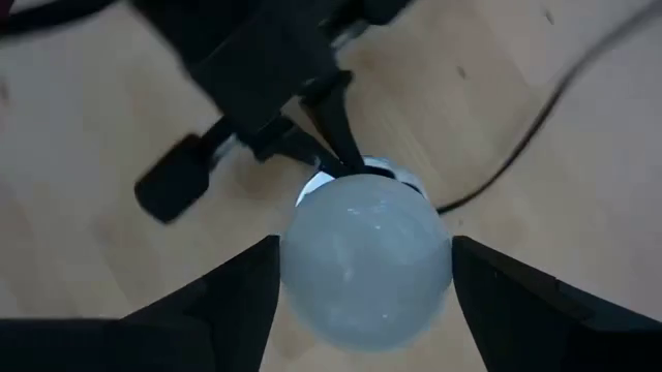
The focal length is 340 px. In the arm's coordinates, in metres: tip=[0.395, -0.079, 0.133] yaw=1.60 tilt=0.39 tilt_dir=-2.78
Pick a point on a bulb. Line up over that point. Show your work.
Bulb: pixel (366, 238)
Going straight down, the gripper lands at: (366, 245)
Error right in the image: about 0.001 m
Error up in the image: about 0.004 m
Image right, in the arm's axes = (cos(yaw), sin(yaw)) = (cos(1.60), sin(1.60)) = (-0.029, 1.000)
Image up, in the arm's axes = (-sin(yaw), cos(yaw)) = (-1.000, -0.029)
Move = error right * image right + error up * image up = 0.001 * (-0.029, 1.000) + 0.004 * (-1.000, -0.029) = (-0.004, 0.001) m
New position = tip + move = (0.395, -0.079) + (-0.004, 0.001) = (0.391, -0.078) m
Length of the move = sqrt((-0.004)^2 + 0.001^2) = 0.004 m
Lined up already (within 0.02 m)? 0.004 < 0.02, so yes
